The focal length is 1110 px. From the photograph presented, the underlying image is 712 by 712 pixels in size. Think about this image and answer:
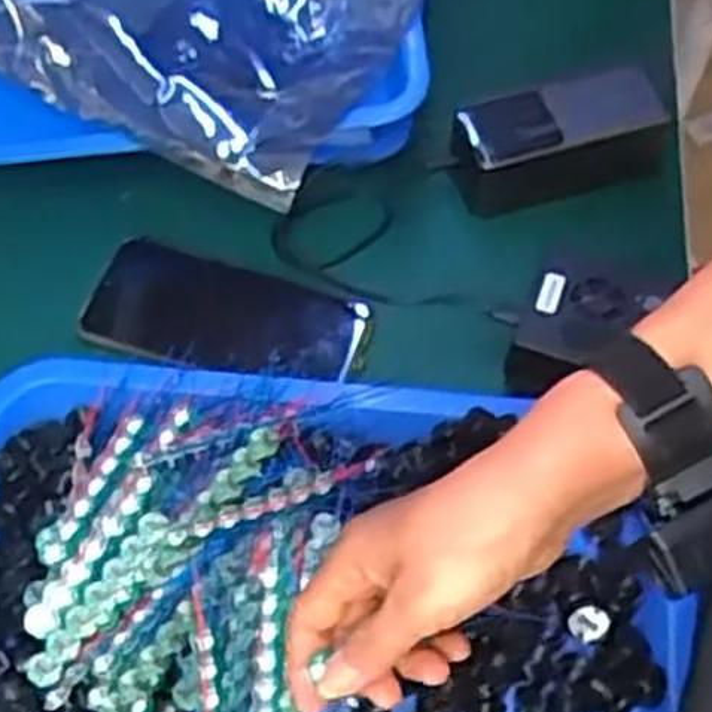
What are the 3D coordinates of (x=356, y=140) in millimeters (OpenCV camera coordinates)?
(1, -128, 687)

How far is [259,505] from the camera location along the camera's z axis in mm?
542

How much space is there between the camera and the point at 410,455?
60.3 cm

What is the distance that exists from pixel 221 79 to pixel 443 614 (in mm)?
371

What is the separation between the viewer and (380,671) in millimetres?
443

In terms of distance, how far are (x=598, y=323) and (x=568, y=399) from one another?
0.194m

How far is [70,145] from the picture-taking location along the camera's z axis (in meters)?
0.657

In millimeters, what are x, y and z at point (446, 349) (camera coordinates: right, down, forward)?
(53, -3, 656)

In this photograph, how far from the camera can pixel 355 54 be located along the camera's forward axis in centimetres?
68.7

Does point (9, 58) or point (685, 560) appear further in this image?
point (9, 58)

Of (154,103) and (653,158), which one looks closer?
(154,103)

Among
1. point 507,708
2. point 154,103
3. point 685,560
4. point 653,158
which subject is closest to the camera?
point 685,560

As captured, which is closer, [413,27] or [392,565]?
[392,565]

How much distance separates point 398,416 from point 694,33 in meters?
0.679

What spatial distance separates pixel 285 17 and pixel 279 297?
0.565 ft

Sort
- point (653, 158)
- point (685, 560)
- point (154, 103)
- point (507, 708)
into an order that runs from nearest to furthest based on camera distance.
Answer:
1. point (685, 560)
2. point (507, 708)
3. point (154, 103)
4. point (653, 158)

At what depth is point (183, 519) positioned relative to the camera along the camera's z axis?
53.7 cm

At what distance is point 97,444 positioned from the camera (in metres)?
0.574

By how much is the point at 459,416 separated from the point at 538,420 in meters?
0.169

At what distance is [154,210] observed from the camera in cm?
72.4

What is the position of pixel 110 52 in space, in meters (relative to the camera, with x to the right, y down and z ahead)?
(-0.140, -0.171, 0.653)

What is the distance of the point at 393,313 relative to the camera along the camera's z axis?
2.147 feet

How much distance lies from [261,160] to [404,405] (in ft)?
0.528
